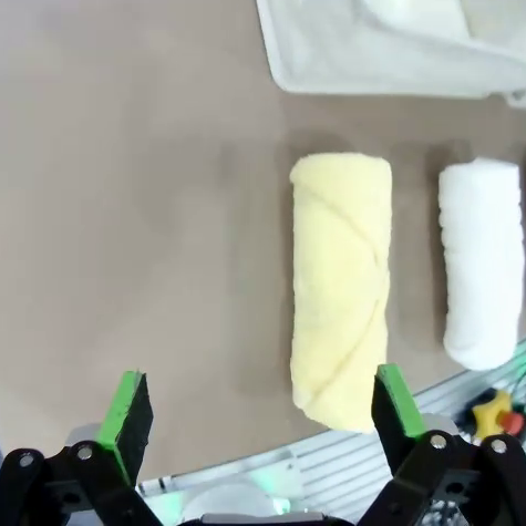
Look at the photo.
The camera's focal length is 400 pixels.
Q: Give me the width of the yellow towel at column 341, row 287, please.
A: ~7.5 centimeters.
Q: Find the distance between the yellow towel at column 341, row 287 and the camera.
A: ~28.8 centimeters.
